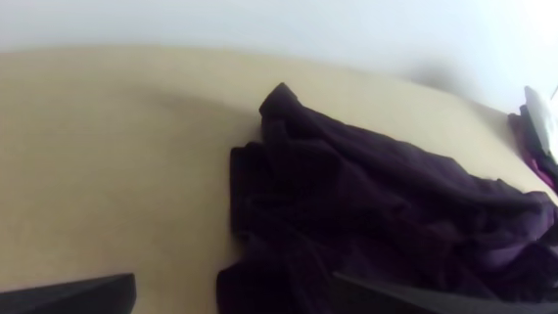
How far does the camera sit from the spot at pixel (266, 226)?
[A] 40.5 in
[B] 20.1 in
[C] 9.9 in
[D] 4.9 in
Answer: C
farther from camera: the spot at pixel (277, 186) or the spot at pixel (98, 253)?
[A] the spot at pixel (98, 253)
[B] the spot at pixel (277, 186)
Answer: B
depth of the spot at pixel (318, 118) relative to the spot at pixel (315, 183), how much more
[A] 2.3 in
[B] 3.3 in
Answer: A
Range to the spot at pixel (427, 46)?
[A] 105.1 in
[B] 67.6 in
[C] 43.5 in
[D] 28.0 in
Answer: D
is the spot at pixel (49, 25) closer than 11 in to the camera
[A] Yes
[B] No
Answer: B
